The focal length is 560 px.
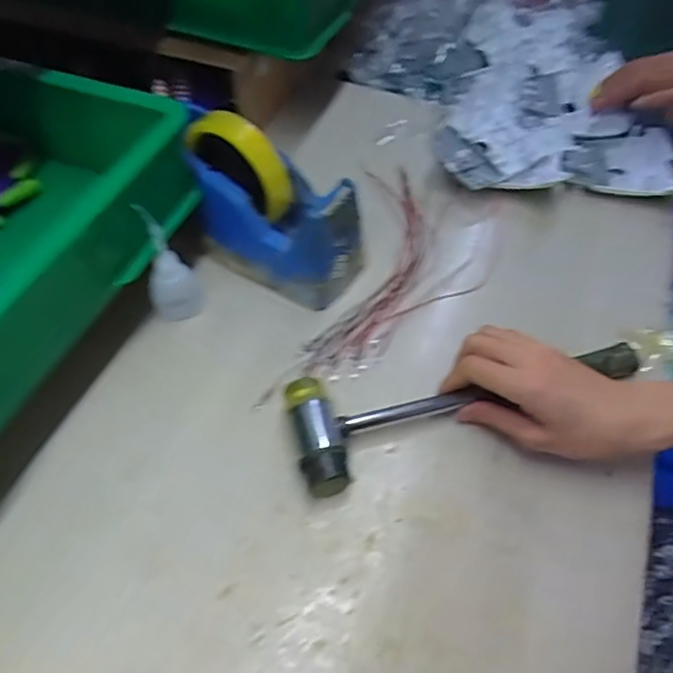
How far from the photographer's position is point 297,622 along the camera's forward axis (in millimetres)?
336

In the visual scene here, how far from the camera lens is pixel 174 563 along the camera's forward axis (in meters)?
0.357

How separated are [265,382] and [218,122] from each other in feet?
0.658

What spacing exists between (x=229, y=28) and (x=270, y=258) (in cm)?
25.8

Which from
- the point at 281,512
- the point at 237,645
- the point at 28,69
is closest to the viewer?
the point at 237,645

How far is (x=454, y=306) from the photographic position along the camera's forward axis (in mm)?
475

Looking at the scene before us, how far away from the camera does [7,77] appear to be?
1.397ft

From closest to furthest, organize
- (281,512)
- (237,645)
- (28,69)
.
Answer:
(237,645), (281,512), (28,69)

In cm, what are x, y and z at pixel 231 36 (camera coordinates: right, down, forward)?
(-10.4, -29.7, 55.6)

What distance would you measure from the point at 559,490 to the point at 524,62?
46.5 cm

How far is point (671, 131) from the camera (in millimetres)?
570

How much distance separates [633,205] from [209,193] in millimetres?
396

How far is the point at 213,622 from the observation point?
1.095 ft

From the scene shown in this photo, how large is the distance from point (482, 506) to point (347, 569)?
9.8 cm

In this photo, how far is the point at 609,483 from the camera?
0.381 meters

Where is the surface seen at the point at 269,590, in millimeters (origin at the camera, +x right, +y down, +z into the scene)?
(-41, 156, 346)

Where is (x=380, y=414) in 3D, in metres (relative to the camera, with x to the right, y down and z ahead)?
(0.031, 0.054, 0.394)

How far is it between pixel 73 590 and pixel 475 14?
0.674 m

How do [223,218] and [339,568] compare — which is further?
[223,218]

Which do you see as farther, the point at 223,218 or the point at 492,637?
the point at 223,218

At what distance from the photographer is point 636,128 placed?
1.868 feet

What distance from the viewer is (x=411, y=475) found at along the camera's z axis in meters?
0.387
